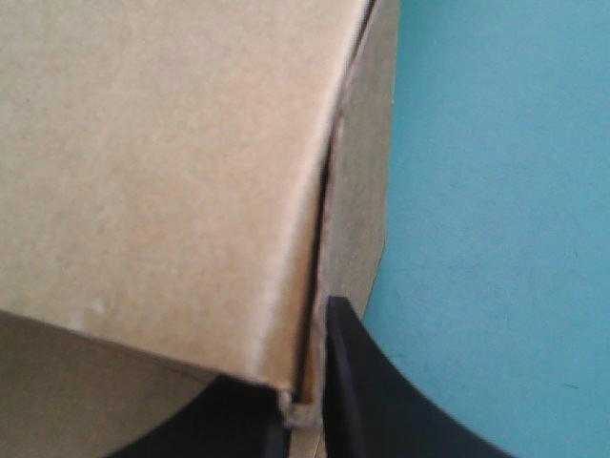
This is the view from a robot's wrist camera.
the point at x=106, y=322 z distance from camera: 0.079m.
the point at x=298, y=344 z distance from camera: 0.083m.
the point at x=249, y=309 z distance from camera: 0.077m.
